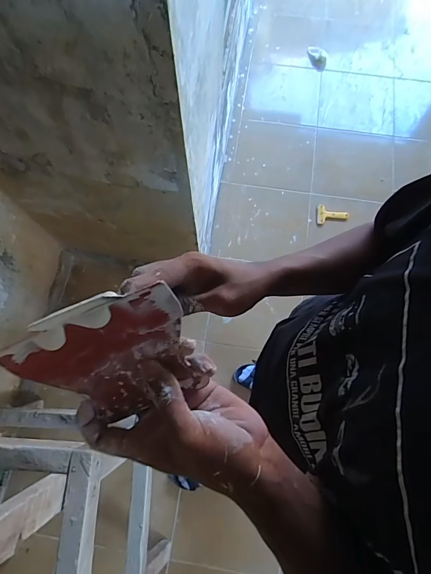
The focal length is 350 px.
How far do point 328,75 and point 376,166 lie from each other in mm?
583

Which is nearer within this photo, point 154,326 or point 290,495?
point 154,326

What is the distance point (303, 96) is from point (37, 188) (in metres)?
1.46

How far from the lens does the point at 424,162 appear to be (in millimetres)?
1807

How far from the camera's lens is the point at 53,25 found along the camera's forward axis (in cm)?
52.3

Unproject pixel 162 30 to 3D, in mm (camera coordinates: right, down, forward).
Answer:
(-76, -372, 502)

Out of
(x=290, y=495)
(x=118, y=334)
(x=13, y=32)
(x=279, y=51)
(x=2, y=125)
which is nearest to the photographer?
(x=118, y=334)

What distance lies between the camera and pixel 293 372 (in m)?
0.41

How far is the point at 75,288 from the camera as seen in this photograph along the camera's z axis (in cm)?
147.0

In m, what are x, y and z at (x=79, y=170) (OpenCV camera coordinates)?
(-0.343, -0.295, 0.879)

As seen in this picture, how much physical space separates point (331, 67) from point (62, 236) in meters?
1.67

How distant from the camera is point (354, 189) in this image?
1665mm

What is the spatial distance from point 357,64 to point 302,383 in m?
2.10

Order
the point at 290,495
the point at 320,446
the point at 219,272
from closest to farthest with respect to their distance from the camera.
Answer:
the point at 290,495, the point at 219,272, the point at 320,446

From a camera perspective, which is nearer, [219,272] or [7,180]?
[219,272]

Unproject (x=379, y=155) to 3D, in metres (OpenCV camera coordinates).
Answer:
(0.824, -0.660, 1.741)

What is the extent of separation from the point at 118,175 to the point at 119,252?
582 mm

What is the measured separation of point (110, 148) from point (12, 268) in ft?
2.06

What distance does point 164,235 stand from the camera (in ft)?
3.92

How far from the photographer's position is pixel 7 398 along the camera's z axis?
123.2 centimetres

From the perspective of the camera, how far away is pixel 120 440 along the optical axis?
0.829 ft

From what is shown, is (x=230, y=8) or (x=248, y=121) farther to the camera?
(x=248, y=121)

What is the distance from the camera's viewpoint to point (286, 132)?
1.78 meters
